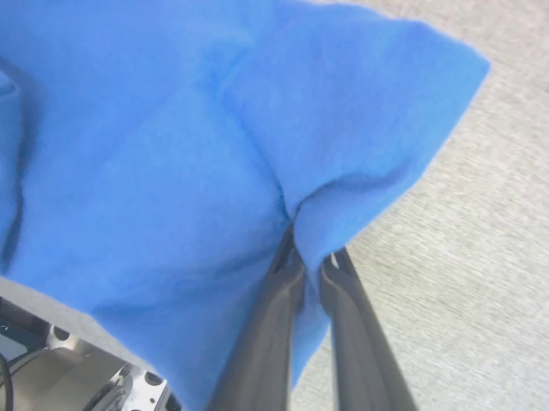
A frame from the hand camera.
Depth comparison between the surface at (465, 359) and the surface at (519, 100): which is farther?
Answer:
The surface at (465, 359)
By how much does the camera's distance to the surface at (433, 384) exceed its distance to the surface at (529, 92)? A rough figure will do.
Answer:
1 inch
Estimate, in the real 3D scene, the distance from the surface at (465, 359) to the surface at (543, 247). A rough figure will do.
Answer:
3 inches
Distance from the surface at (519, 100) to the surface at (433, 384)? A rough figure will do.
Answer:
6 inches
